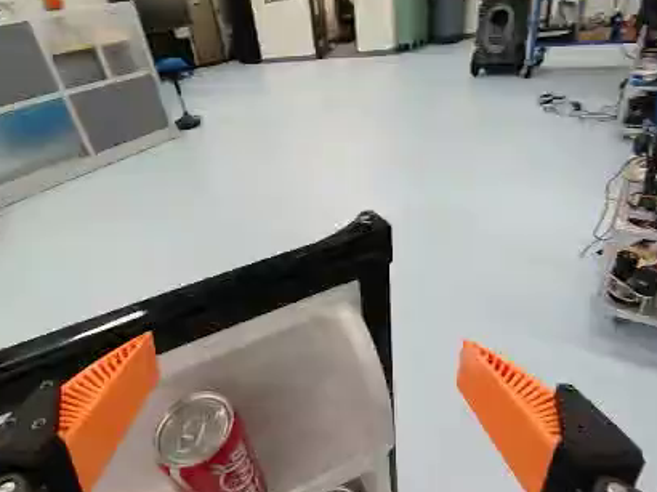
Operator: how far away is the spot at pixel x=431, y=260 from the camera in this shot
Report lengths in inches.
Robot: 63.7 inches
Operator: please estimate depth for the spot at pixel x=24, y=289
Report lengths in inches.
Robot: 70.9 inches
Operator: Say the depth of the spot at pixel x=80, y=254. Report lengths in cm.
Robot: 202.7 centimetres
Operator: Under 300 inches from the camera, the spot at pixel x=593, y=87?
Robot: yes
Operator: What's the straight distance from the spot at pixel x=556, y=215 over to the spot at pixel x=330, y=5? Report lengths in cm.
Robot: 661.9 centimetres
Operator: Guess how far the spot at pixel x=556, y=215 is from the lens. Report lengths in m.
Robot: 1.801 metres
